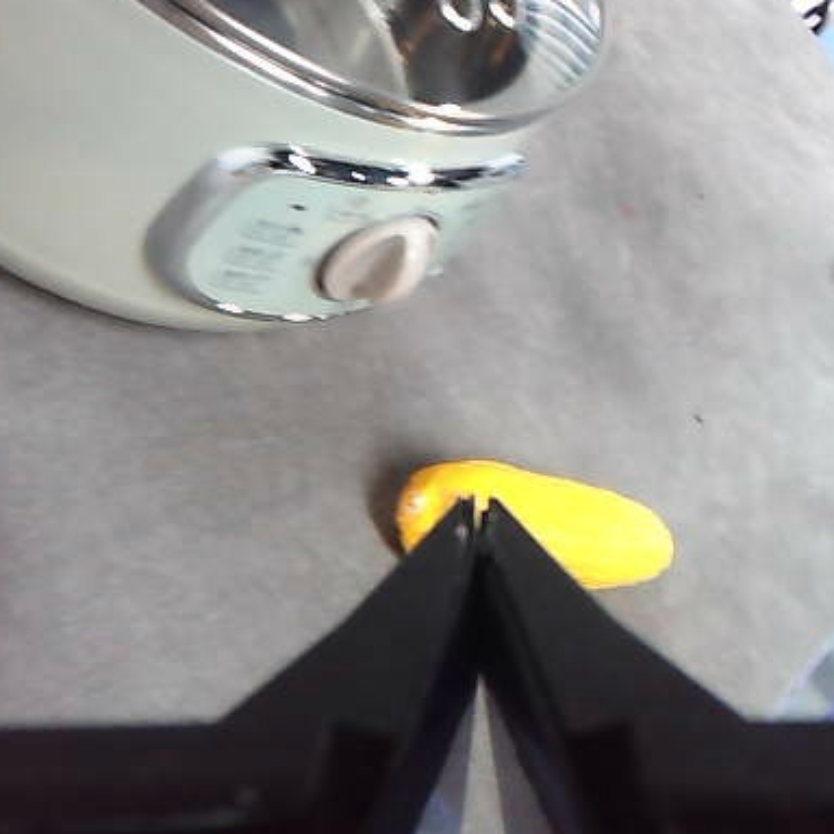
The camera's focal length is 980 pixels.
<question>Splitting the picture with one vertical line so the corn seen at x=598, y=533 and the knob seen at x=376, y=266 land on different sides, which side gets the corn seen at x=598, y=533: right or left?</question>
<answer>right</answer>
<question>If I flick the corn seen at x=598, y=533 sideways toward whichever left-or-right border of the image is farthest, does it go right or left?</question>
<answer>left</answer>
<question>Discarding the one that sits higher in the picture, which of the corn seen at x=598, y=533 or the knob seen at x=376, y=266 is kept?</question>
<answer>the corn</answer>
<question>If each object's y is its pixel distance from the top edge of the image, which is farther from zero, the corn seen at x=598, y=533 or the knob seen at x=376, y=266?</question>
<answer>the corn</answer>
